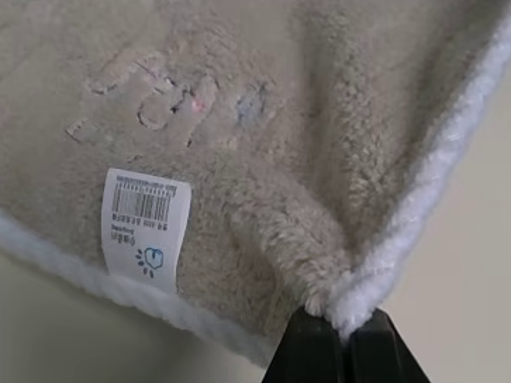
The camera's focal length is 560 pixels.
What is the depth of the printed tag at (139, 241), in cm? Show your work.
Physical span ≈ 3.0 cm
Opposite edges: (133, 279), (151, 175)
Span in pixels = √((151 - 133)² + (279 - 175)²) = 106 px
Depth = focal length · physical span / span in pixels = 560 · 3.0 / 106 = 15.8 cm
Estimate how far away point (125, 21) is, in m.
0.188
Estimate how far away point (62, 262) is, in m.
0.167
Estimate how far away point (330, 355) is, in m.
0.093
